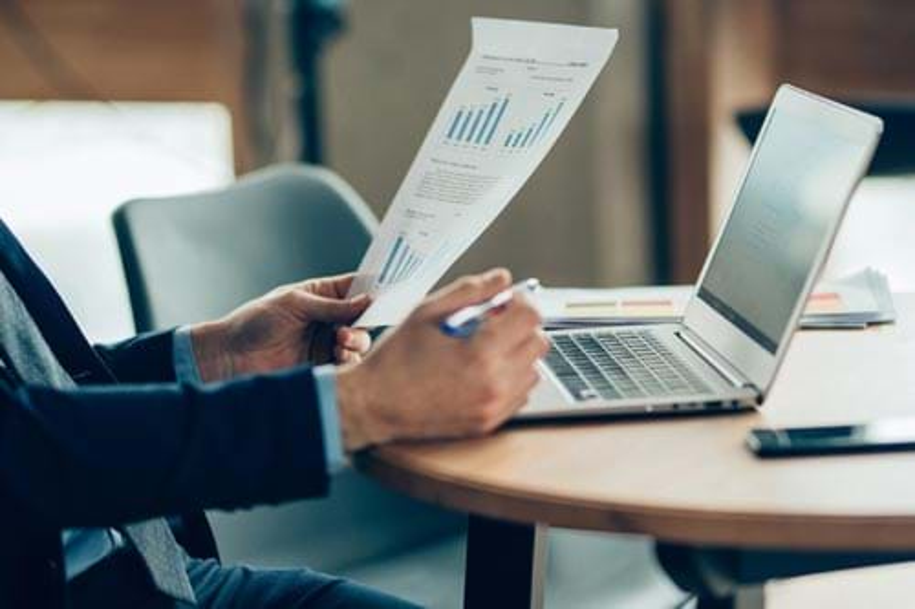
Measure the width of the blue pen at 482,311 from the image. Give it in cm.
1 centimetre.
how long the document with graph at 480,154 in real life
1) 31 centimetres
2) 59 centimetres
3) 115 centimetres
1
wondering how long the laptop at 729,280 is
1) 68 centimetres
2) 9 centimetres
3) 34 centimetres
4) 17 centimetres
3
